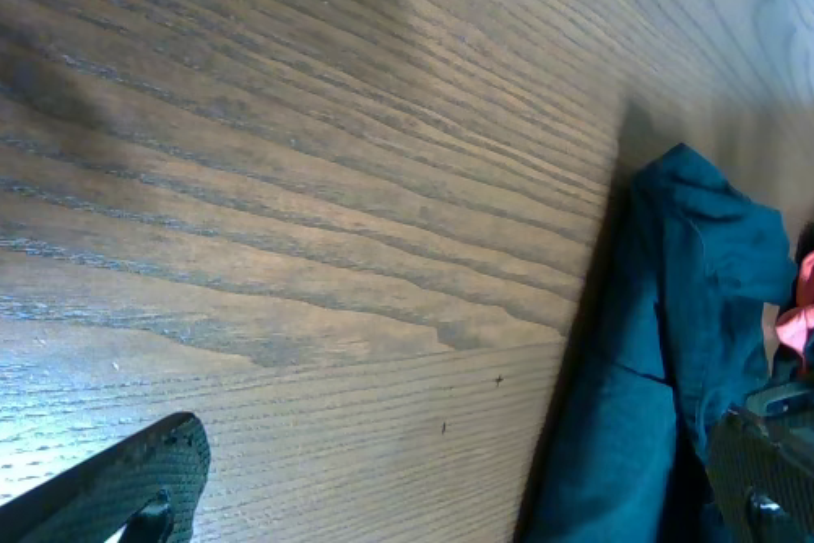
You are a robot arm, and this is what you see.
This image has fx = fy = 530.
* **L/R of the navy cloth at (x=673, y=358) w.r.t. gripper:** right
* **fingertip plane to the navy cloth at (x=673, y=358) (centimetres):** 16.1
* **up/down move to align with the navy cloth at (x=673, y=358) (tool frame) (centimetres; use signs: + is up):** -10.6
